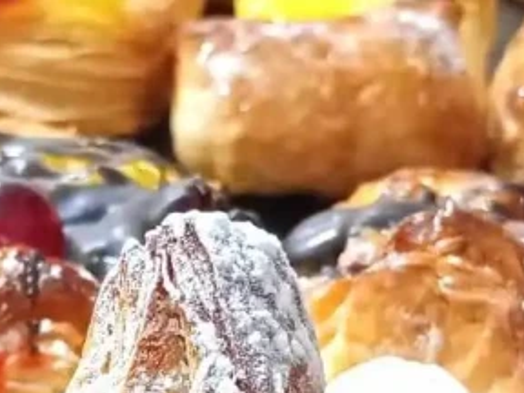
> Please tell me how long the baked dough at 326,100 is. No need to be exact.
6 cm
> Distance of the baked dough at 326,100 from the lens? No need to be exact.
44 cm
